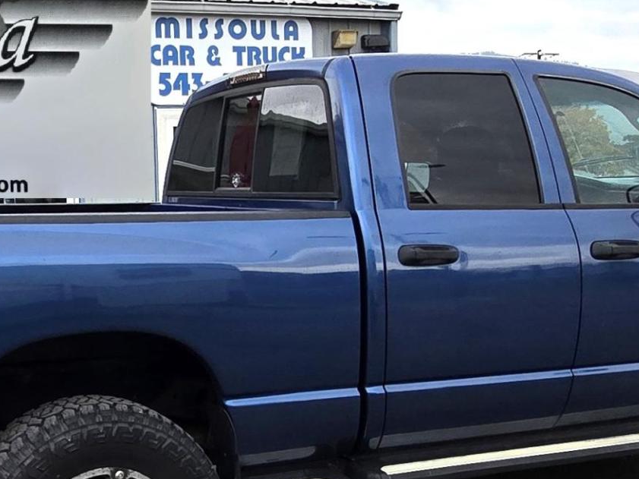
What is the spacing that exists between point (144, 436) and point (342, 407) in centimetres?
70

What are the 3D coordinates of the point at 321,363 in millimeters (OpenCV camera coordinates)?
(8, 412, 3214)

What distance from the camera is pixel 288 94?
152 inches

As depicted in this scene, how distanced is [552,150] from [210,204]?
4.90 feet

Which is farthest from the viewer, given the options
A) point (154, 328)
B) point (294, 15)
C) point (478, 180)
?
point (294, 15)

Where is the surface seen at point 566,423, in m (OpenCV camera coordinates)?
(0.95, 0.71, 3.72)

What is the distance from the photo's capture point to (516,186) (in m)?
3.66

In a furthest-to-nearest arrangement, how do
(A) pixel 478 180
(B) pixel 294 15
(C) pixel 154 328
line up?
(B) pixel 294 15, (A) pixel 478 180, (C) pixel 154 328

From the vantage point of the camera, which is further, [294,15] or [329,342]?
[294,15]

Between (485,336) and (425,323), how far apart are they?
253 millimetres

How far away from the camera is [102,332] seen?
118 inches

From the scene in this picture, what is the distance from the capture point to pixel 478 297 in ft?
11.1

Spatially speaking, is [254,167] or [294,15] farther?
[294,15]

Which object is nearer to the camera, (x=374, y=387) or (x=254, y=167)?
(x=374, y=387)

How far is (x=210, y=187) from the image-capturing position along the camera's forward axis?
14.3 ft

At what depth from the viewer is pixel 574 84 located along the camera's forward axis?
13.0 ft

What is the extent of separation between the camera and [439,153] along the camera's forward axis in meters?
3.60

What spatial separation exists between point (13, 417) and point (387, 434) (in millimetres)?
1287

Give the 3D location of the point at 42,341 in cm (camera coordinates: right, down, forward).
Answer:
(-83, 31, 292)

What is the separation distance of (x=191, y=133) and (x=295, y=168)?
3.30 feet

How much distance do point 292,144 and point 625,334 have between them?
1.46m

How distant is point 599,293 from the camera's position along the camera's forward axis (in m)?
3.60

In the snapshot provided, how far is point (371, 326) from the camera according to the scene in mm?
3255
